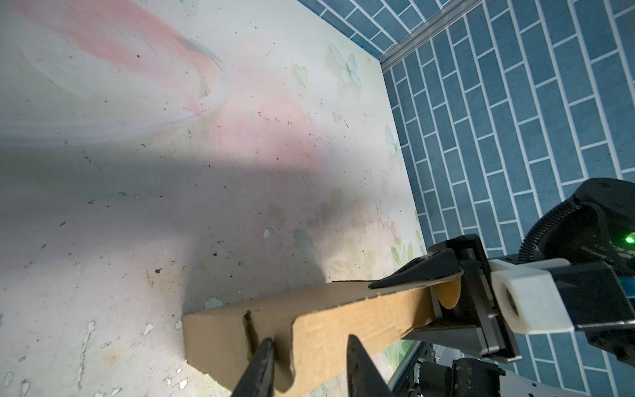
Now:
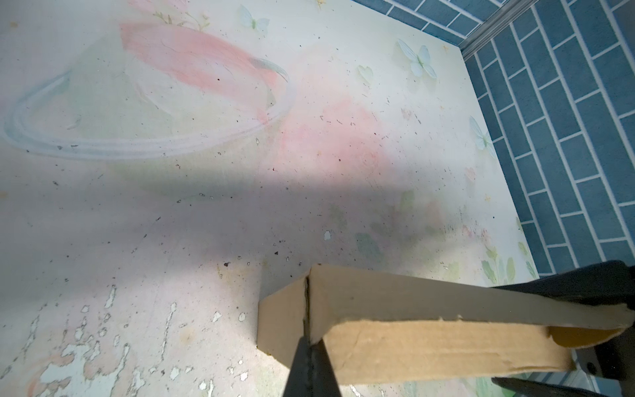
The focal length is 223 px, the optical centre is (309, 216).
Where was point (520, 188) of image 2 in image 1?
[418, 187]
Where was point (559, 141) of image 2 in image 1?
[443, 152]
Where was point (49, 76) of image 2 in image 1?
out of view
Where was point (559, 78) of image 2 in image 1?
[445, 103]
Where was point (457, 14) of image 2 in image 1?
[379, 31]
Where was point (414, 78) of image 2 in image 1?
[344, 84]
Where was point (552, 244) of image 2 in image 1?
[436, 231]
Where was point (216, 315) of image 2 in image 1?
[148, 327]
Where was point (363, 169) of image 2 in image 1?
[300, 168]
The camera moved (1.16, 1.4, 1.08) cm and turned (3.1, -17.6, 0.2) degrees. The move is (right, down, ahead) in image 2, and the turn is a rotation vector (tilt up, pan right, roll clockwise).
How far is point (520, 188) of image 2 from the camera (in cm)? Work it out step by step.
Match in image 1: (418, 187)
Lens distortion: small
Corrected for the turn = (418, 187) rotated by (-3.1, 17.6, -0.2) degrees = (520, 193)
Disparity in y = 193 - 188 = 5 px, too small to triangulate
Estimated depth ≈ 57.3 cm
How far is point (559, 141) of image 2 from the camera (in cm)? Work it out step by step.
Match in image 1: (443, 152)
Lens distortion: small
Corrected for the turn = (443, 152) rotated by (-3.1, 17.6, -0.2) degrees = (558, 148)
Disparity in y = 148 - 141 = 7 px, too small to triangulate
Estimated depth ≈ 50.9 cm
